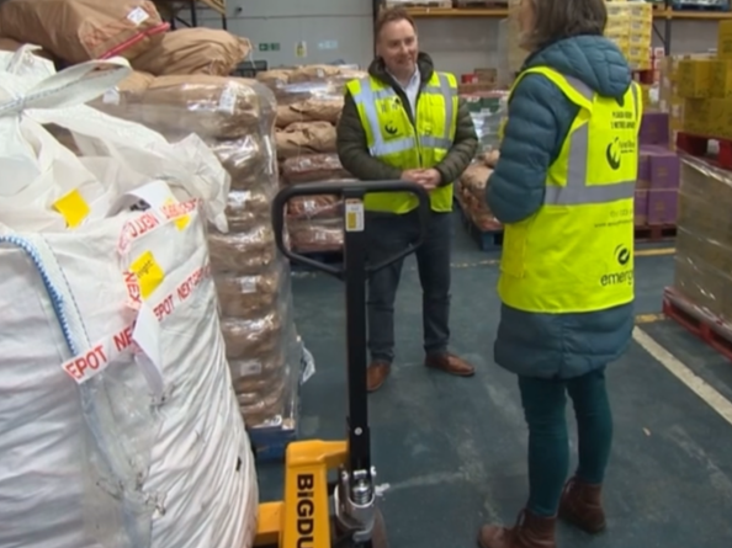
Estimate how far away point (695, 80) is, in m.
4.062
